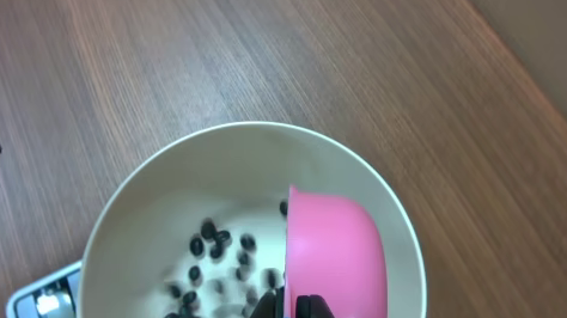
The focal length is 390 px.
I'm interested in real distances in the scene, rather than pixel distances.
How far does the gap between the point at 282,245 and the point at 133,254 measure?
3.59 inches

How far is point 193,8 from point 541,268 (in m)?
0.380

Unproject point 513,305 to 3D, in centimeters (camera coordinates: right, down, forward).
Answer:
(17.3, 11.0, 28.1)

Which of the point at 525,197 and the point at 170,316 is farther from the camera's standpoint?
the point at 525,197

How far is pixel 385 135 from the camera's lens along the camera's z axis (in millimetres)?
334

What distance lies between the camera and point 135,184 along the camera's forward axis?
0.672ft

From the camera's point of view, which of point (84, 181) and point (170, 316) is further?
point (84, 181)

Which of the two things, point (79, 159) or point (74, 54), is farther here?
point (74, 54)

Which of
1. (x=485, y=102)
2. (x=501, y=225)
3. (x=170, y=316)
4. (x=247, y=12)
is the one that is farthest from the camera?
(x=247, y=12)

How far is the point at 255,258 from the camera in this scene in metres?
0.249

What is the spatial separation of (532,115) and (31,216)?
43.0cm

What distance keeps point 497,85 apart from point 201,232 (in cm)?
29.9

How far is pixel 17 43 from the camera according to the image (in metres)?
0.359

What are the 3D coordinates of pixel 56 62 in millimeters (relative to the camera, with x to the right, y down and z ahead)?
(-202, -86, 352)

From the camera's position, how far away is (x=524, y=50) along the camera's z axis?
36.5 cm

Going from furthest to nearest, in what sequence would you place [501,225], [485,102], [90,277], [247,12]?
[247,12]
[485,102]
[501,225]
[90,277]

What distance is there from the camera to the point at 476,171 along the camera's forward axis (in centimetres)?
32.3

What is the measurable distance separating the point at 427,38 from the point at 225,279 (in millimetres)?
295

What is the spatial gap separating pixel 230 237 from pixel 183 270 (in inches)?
1.39

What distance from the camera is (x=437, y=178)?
319 mm

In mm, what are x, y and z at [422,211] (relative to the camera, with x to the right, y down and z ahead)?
(112, 42, 308)

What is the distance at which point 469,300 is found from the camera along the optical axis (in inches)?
11.07

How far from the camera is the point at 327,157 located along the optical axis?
0.225m
